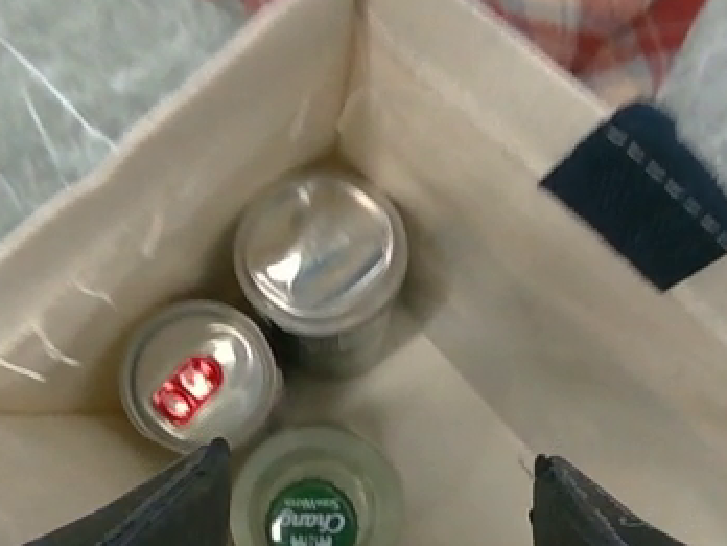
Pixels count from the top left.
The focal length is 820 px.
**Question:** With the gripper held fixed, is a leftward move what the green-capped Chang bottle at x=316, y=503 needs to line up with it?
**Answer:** no

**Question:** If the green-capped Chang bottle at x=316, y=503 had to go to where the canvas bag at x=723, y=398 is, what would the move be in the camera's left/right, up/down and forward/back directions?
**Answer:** right: 4.5 inches, up: 1.2 inches and back: 0.5 inches

